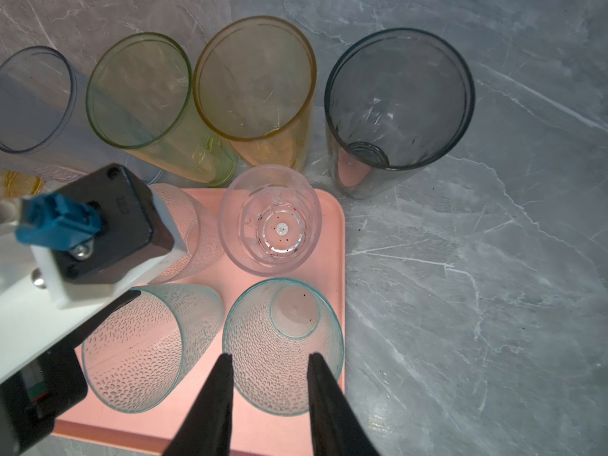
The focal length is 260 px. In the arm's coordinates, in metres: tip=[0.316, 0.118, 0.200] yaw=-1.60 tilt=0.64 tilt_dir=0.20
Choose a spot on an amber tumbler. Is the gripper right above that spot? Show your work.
Amber tumbler: at (238, 54)
Spot straight below the gripper: (305, 301)
Offset right in the image ≈ -0.037 m
Offset up in the image ≈ 0.174 m
Image right, in the arm's axes = (cos(yaw), sin(yaw)) = (cos(-1.60), sin(-1.60)) = (-0.029, -1.000)
Image up, in the arm's axes = (-sin(yaw), cos(yaw)) = (1.000, -0.029)
Move = offset right × image right + offset up × image up = -0.037 × (-0.029, -1.000) + 0.174 × (1.000, -0.029) = (0.175, 0.032) m
New position = tip + move = (0.316, 0.118) + (0.175, 0.032) = (0.491, 0.150) m
Length of the move = √(0.175² + 0.032²) = 0.178 m
Lined up (within 0.02 m)? 0.178 ≥ 0.02, so no
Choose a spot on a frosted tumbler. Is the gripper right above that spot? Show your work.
Frosted tumbler: at (266, 358)
Spot straight below the gripper: (305, 301)
Offset right in the image ≈ -0.019 m
Offset up in the image ≈ -0.021 m
Image right, in the arm's axes = (cos(yaw), sin(yaw)) = (cos(-1.60), sin(-1.60)) = (-0.029, -1.000)
Image up, in the arm's axes = (-sin(yaw), cos(yaw)) = (1.000, -0.029)
Move = offset right × image right + offset up × image up = -0.019 × (-0.029, -1.000) + (-0.021) × (1.000, -0.029) = (-0.020, 0.020) m
New position = tip + move = (0.316, 0.118) + (-0.020, 0.020) = (0.296, 0.138) m
Length of the move = √((-0.020)² + 0.020²) = 0.028 m
Lined up (within 0.02 m)? 0.028 ≥ 0.02, so no
